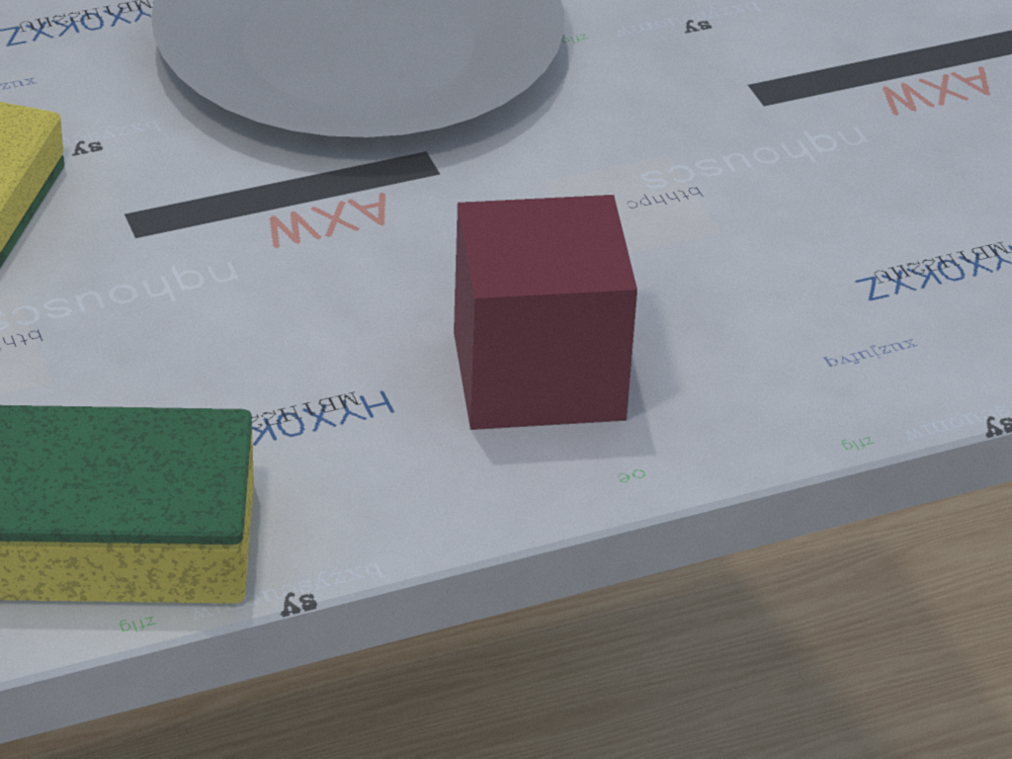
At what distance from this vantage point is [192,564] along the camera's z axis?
0.996 metres

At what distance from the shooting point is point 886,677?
2006mm

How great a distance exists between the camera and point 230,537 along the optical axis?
98.7 centimetres

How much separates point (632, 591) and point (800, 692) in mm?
146

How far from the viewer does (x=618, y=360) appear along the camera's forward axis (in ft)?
3.506

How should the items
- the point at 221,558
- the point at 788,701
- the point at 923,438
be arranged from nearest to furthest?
the point at 221,558 → the point at 923,438 → the point at 788,701

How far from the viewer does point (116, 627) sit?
100.1 centimetres

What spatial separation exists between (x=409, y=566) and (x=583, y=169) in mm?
245

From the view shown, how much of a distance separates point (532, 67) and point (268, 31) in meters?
0.122

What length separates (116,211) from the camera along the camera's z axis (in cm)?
117.4

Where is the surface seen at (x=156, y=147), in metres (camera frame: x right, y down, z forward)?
(-0.146, -0.097, 1.207)

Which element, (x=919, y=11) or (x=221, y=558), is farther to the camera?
(x=919, y=11)

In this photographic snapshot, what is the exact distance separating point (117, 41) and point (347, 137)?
0.123 metres

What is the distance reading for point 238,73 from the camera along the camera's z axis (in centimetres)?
123.4

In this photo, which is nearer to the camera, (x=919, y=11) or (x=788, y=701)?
(x=919, y=11)

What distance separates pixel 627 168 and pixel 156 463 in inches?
11.31

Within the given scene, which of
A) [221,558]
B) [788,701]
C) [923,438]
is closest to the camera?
[221,558]

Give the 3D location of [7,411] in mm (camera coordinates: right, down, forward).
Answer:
(-178, 11, 1029)

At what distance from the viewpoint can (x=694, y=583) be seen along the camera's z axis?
2068mm

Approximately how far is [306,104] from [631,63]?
147mm

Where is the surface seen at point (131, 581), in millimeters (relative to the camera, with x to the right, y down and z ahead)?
(-130, 70, 1001)

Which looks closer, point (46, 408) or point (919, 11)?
point (46, 408)

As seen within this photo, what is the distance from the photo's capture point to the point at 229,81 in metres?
1.224
